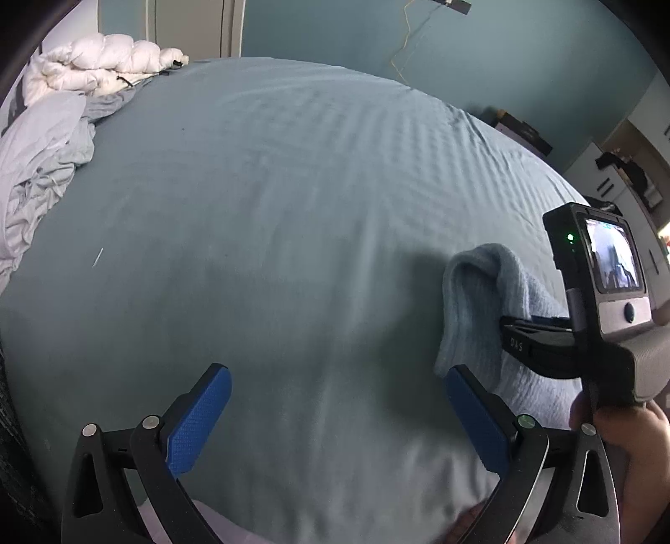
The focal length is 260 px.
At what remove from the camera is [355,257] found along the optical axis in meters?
0.26

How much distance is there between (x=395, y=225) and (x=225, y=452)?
0.930 feet

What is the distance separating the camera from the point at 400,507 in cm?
16.4

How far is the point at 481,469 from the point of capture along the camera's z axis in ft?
0.62

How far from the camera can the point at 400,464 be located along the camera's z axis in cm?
18.2

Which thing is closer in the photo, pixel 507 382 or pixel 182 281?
pixel 507 382

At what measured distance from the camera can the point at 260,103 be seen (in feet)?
1.16

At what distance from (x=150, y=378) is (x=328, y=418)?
0.15 metres

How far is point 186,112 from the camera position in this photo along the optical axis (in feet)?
1.04

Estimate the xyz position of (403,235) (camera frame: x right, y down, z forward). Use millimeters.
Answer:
(75, -63, 285)

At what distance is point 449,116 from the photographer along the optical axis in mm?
510

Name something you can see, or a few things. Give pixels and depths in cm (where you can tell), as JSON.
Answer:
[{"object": "bed", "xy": [293, 176], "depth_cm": 28.8}, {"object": "white puffy duvet", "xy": [96, 63]}, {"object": "folded light-blue knit garment", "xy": [473, 301], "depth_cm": 23.4}]

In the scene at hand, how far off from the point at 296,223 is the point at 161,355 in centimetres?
18.4

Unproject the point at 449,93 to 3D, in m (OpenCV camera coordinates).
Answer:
(0.651, -1.153, 1.077)

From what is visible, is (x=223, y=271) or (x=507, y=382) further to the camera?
(x=223, y=271)

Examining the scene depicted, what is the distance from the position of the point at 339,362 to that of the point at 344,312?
4.5cm

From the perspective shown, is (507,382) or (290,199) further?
(290,199)

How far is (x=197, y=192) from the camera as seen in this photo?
251mm
